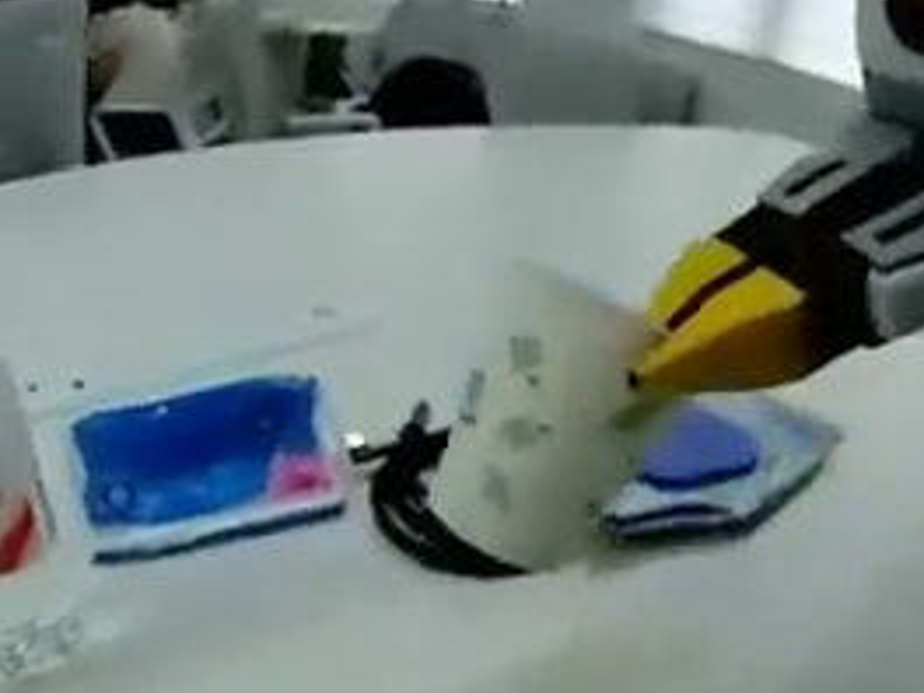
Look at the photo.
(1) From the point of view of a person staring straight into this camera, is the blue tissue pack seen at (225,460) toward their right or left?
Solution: right
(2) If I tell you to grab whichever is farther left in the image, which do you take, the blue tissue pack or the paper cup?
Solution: the blue tissue pack
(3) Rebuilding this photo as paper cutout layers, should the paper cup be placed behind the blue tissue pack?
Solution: no
